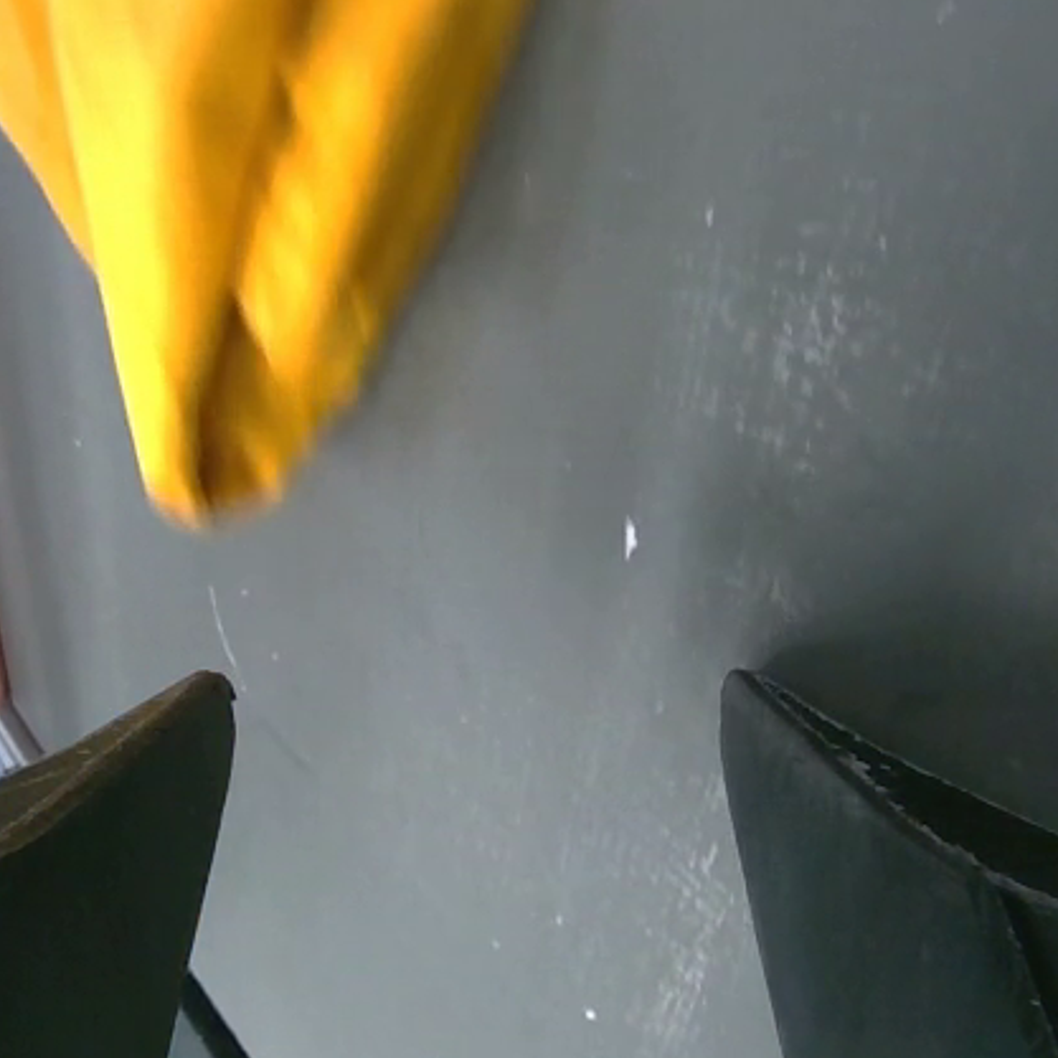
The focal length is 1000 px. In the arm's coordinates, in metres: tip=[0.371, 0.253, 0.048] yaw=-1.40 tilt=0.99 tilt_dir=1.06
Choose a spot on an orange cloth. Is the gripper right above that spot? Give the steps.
Orange cloth: pixel (242, 117)
Spot straight below the gripper: (623, 638)
Error right in the picture ~ -0.046 m
Error up in the picture ~ 0.081 m
Picture right, in the arm's axes = (cos(yaw), sin(yaw)) = (cos(-1.40), sin(-1.40)) = (0.170, -0.985)
Picture up, in the arm's axes = (-sin(yaw), cos(yaw)) = (0.985, 0.170)
Move = error right * picture right + error up * picture up = -0.046 * (0.170, -0.985) + 0.081 * (0.985, 0.170) = (0.072, 0.059) m
New position = tip + move = (0.371, 0.253) + (0.072, 0.059) = (0.443, 0.312) m
Length of the move = sqrt(0.072**2 + 0.059**2) = 0.093 m
Lined up (within 0.02 m)? 0.093 >= 0.02, so no
